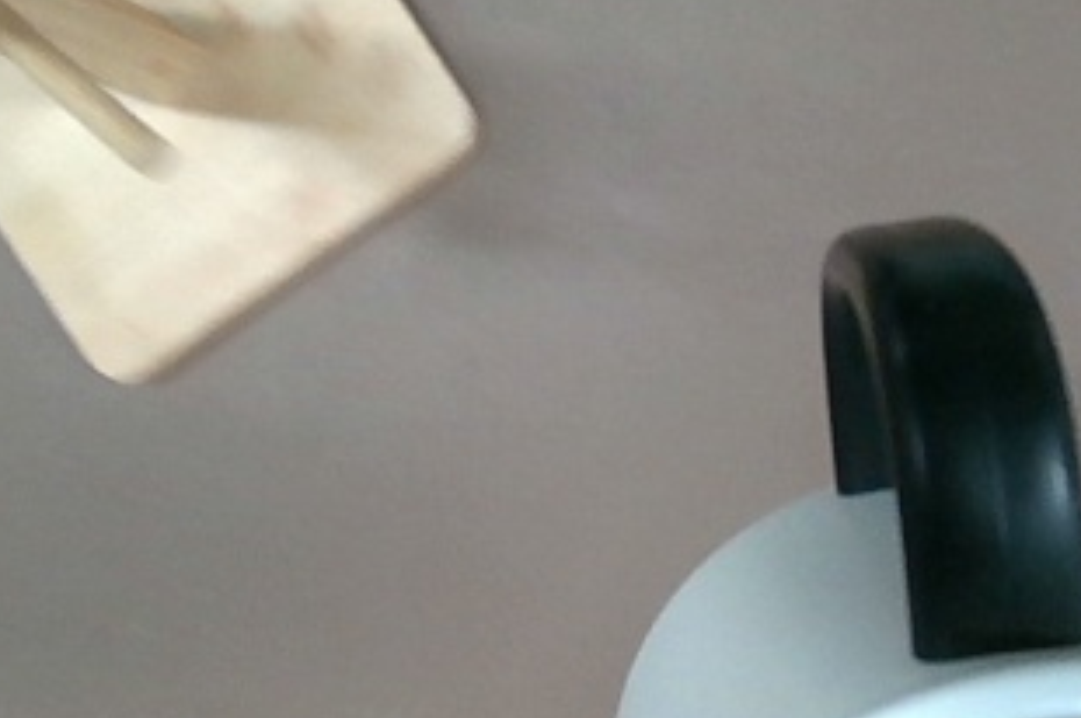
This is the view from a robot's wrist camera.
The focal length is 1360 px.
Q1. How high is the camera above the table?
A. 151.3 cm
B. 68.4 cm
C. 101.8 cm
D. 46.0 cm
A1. D.

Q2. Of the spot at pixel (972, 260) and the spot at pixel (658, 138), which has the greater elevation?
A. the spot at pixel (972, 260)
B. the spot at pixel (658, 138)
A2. A.

